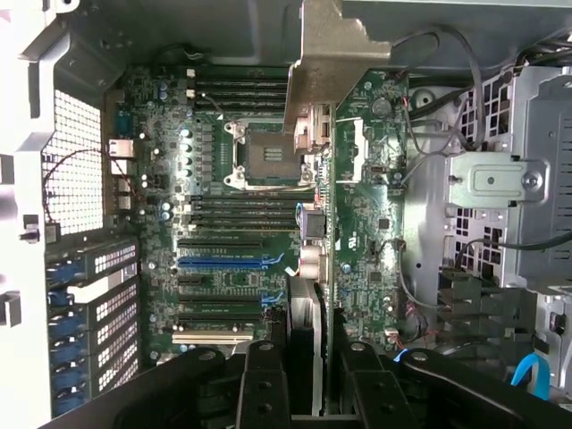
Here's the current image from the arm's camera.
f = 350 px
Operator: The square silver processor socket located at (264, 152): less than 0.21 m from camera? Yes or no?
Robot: No
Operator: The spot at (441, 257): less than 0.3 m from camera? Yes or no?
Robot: No
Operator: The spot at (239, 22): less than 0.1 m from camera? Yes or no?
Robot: No
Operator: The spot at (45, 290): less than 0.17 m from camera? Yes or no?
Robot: No
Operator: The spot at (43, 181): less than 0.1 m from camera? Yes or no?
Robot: No
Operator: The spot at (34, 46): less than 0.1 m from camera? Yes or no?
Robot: No
